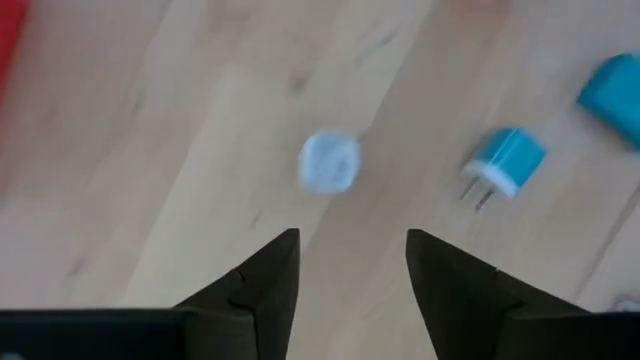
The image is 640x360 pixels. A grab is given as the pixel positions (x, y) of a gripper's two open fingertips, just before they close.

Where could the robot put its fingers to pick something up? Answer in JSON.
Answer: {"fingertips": [[469, 105], [535, 193]]}

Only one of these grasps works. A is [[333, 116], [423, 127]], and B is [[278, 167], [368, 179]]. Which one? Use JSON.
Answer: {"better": "B", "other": "misses"}

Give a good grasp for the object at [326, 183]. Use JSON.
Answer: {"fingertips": [[285, 160], [365, 163]]}

